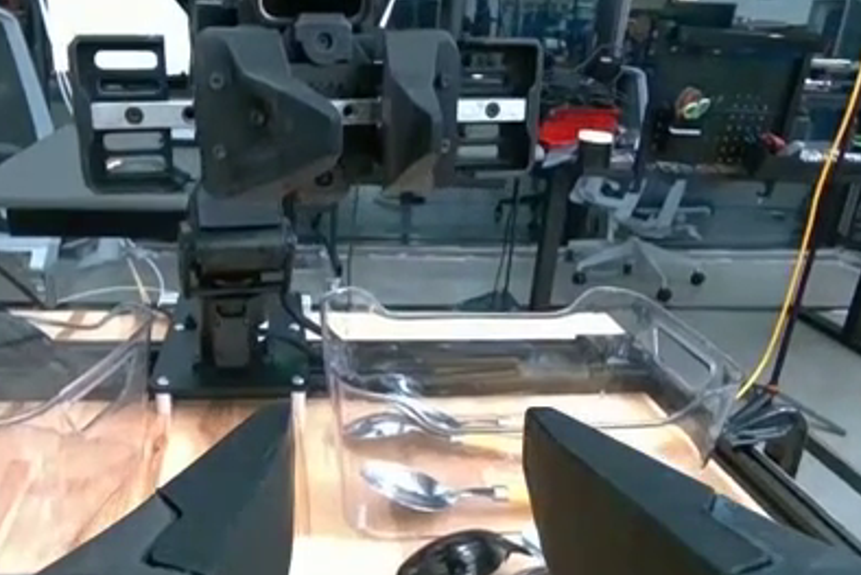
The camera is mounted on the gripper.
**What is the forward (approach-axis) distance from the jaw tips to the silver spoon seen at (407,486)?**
Roughly 289 mm

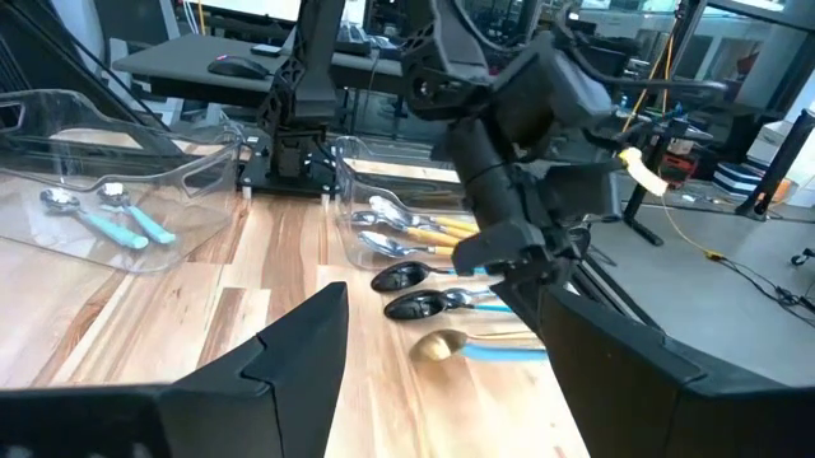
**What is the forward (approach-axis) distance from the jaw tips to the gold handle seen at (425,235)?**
Roughly 401 mm

